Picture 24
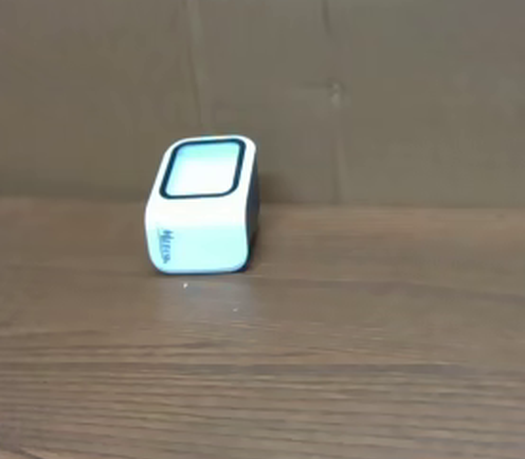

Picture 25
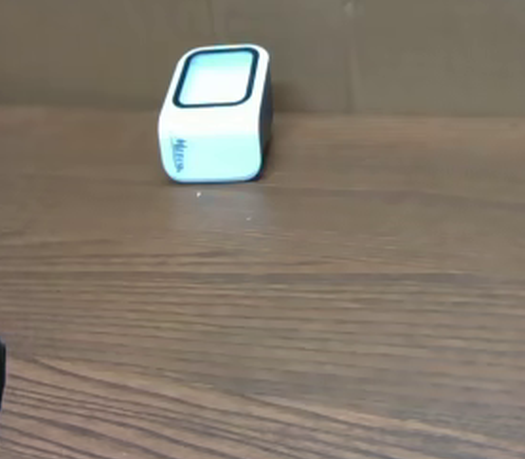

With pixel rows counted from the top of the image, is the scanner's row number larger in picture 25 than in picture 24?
No

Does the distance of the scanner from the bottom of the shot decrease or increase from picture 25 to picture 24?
Decrease

